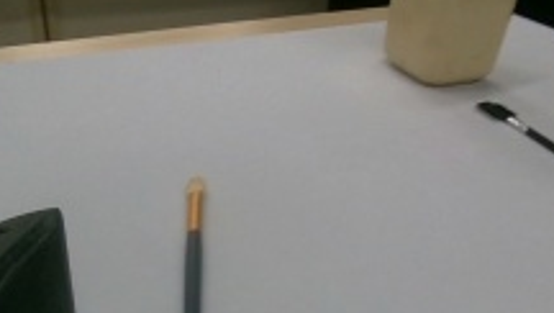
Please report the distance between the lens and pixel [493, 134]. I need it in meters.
~0.420 m
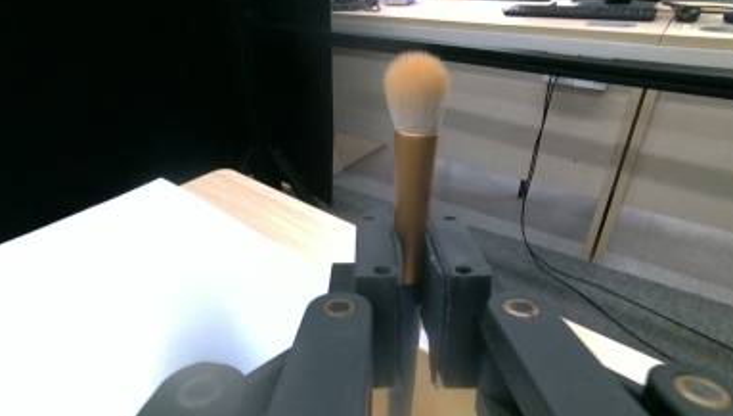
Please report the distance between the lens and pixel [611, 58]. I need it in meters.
~0.837 m
